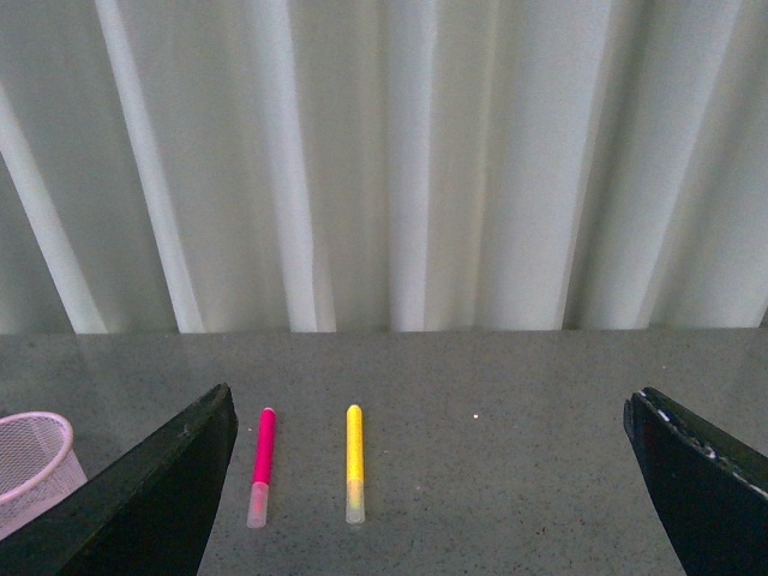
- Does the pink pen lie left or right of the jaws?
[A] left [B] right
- [A]
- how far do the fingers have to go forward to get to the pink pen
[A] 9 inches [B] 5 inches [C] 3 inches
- [A]
